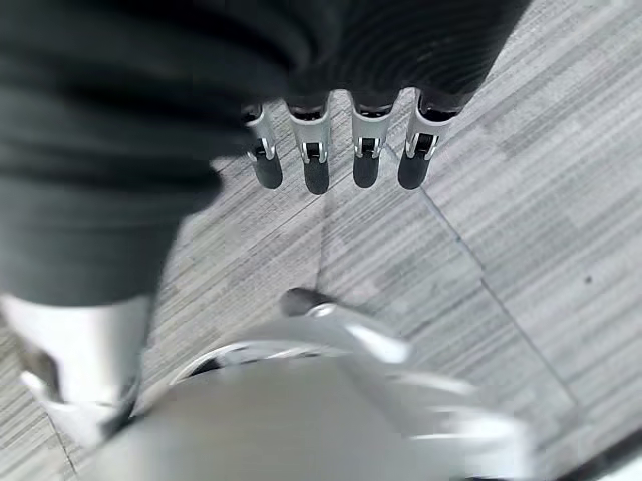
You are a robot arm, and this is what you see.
> Straight-line distance, the surface at [511, 262] to the surface at [451, 357]? (in cm) Answer in JSON.
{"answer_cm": 19.4}
> The surface at [339, 126] is how far from the camera? (in cm) Answer in JSON.
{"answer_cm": 62.4}
> Find out if the surface at [292, 258] is farther than 30 cm from the camera
Answer in JSON.
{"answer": true}
> Who's closer to the camera, the surface at [331, 454] or the surface at [511, 262]? Answer in JSON.
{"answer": "surface at [331, 454]"}
> Under 100 cm from the camera, the surface at [451, 357]? Answer in JSON.
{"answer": true}
> what is distance of the surface at [42, 413] to the camera
(in cm) Answer in JSON.
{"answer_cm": 70.0}
> how far away is the surface at [42, 413] from the surface at [331, 454]
(in cm) Answer in JSON.
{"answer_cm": 84.8}
